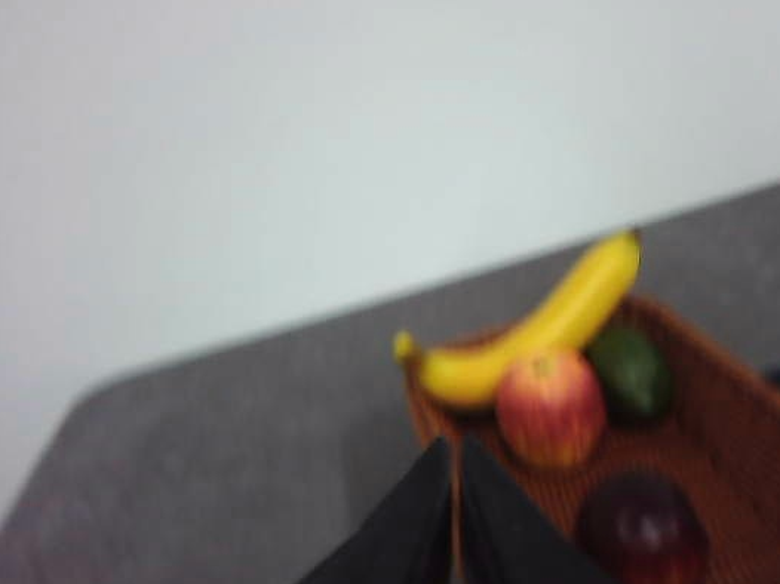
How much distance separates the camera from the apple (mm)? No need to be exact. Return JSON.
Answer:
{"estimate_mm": 390}
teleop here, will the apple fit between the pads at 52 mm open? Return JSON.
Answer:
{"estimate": false}
